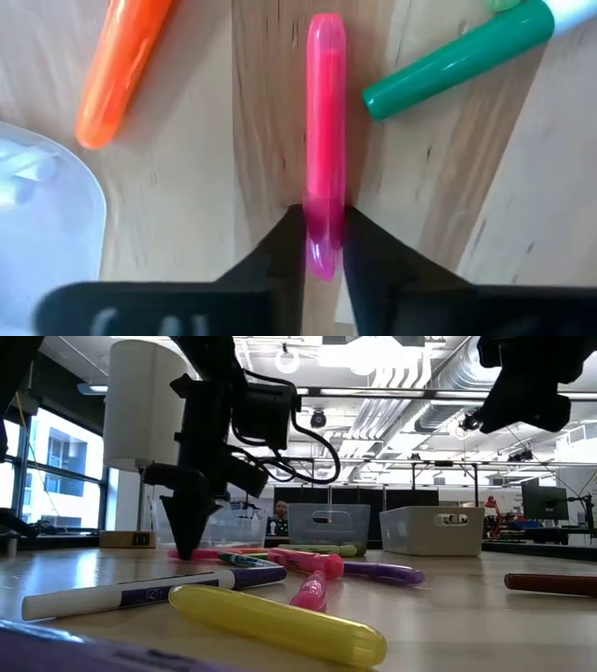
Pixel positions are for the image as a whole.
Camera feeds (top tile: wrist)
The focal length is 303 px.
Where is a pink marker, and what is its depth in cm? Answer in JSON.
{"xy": [326, 121], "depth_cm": 8.3}
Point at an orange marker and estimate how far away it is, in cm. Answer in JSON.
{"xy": [119, 69], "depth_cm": 8.4}
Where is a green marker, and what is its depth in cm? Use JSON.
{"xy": [458, 57], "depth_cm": 7.5}
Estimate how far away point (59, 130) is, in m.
0.096
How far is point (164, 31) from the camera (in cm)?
8.2
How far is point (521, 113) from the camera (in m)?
0.087
